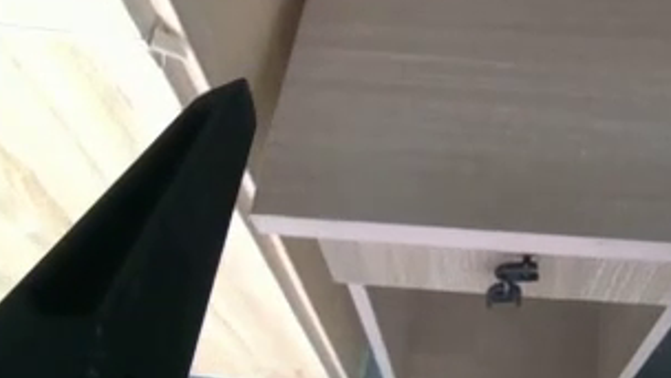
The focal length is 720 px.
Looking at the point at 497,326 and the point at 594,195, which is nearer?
the point at 594,195

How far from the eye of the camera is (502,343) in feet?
3.291

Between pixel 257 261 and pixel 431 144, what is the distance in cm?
23.7

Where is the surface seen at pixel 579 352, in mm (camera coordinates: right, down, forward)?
(339, 228, 983)

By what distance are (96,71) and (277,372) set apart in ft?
2.213

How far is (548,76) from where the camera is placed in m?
0.490

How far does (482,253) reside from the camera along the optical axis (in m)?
0.487

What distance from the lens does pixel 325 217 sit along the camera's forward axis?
1.508 ft

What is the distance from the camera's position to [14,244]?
2.418 ft

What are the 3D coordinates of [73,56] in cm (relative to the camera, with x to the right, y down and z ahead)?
(-14.2, -7.4, 42.7)

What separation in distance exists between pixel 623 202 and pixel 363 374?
75.3cm

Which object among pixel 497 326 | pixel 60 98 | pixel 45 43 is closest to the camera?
pixel 45 43

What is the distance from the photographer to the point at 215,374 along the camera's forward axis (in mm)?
1118

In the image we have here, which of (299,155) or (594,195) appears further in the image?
(299,155)

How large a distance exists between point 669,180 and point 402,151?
0.174 meters

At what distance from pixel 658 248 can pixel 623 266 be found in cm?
7.1

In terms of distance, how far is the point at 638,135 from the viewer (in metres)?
0.458

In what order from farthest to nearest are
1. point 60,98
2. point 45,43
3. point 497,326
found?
point 497,326
point 60,98
point 45,43

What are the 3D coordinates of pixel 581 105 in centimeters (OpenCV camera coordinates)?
(16.8, -5.6, 47.5)

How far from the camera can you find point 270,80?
0.553 m

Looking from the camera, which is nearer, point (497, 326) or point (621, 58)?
point (621, 58)

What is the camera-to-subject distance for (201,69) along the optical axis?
0.444 metres

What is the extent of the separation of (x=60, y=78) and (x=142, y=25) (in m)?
0.085
